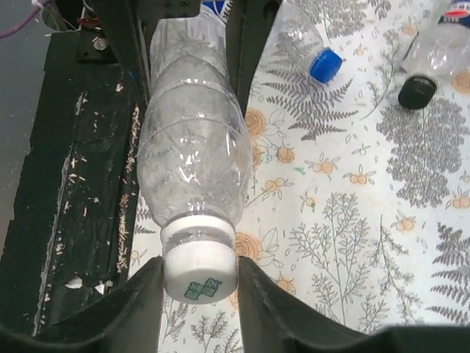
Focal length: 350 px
Suppose a pointer is wrongly resting on the blue cap at (326, 65) instead of the white cap at (200, 269). To fix it, should it slide right or left in the picture?
A) right
B) left
B)
Pulling the blue cap at (326, 65) to centre it in the picture: is the leading edge its right or left side?
A) left
B) right
A)
If depth keying removed only the more distant of the white cap at (200, 269) and the blue cap at (326, 65), would the blue cap at (326, 65) stay in the picture?
A) yes
B) no
B)
A robot reported the white cap at (200, 269) as the less distant object compared with the blue cap at (326, 65). Was that report accurate?
A) yes
B) no
A)
